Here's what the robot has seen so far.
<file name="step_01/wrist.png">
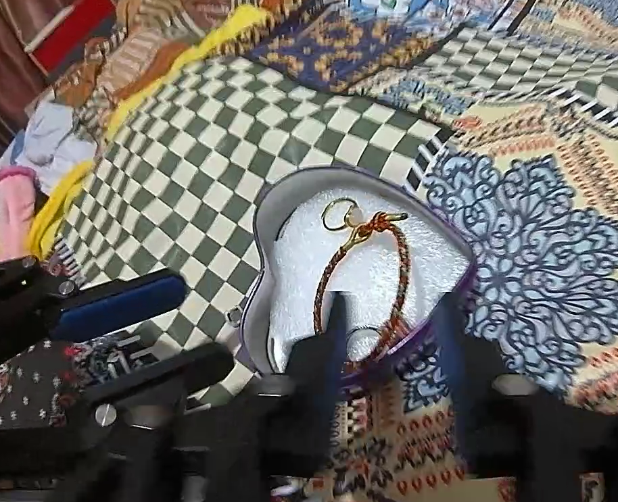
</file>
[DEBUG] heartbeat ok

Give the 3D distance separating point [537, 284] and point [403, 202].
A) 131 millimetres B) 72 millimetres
B)
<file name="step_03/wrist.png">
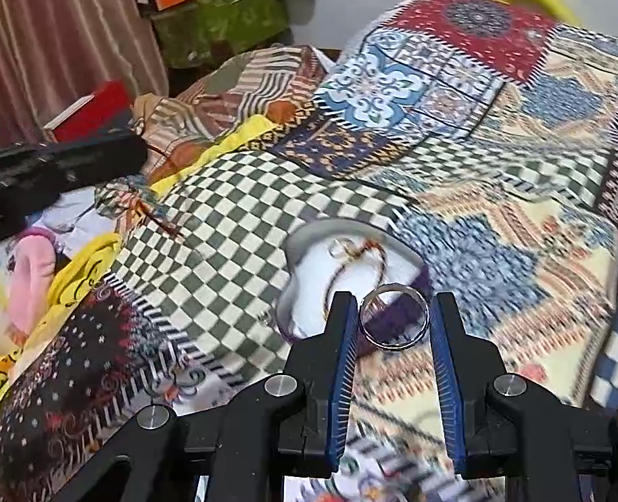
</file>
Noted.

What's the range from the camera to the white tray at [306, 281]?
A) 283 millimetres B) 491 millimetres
A)
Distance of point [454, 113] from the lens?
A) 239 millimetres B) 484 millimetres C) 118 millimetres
B)
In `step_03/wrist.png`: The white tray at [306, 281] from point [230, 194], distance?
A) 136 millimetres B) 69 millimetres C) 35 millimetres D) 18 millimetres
A)
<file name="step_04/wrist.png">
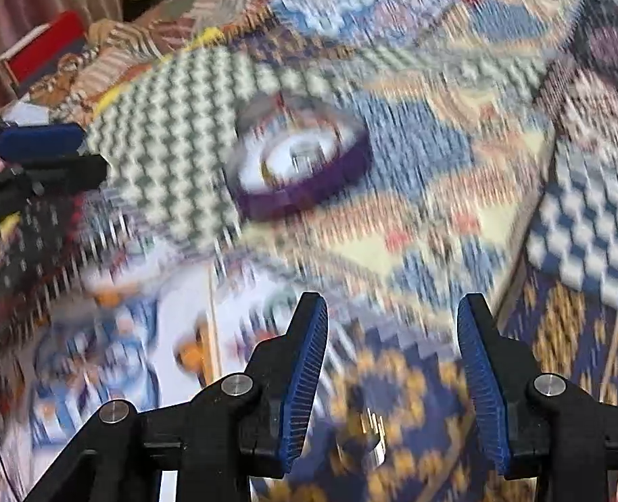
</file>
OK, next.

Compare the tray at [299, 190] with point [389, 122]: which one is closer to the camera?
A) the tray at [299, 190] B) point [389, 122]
A)
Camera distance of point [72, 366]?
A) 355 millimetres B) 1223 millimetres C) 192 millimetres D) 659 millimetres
C)
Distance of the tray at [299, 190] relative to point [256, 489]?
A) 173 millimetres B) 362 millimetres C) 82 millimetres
A)
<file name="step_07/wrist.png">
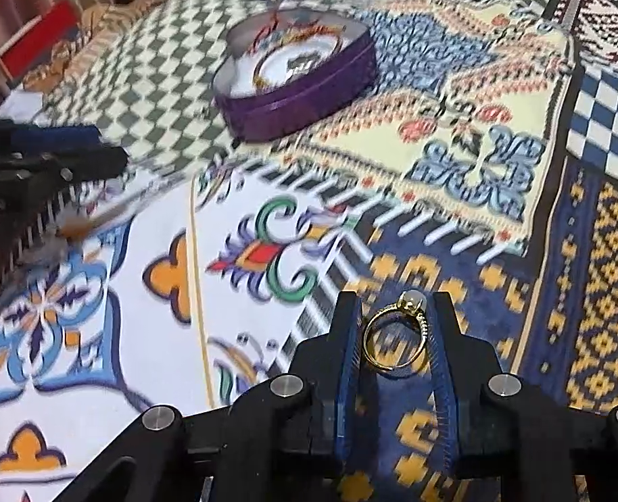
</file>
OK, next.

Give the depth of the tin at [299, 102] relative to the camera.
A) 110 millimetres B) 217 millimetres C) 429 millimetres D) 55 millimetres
B)
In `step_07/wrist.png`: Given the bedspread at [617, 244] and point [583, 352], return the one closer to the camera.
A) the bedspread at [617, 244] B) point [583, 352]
B)
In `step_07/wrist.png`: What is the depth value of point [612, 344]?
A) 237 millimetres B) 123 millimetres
B)
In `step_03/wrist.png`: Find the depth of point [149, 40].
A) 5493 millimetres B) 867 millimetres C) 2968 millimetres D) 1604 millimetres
D)
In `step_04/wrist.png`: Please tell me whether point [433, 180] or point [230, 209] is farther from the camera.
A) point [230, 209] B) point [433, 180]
A)
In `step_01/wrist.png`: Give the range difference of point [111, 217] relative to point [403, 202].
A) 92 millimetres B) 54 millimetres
A)
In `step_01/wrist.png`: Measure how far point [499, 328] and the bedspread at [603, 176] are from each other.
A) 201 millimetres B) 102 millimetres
B)
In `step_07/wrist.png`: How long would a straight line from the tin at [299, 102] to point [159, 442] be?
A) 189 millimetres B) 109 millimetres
A)
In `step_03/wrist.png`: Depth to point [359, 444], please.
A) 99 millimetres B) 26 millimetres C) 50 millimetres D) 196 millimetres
D)
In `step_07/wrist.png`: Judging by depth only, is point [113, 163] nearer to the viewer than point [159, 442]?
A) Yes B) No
B)
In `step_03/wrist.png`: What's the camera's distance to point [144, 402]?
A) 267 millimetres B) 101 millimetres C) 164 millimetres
A)
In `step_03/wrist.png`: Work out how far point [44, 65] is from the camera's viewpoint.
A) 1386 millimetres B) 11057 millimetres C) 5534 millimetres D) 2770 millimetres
A)
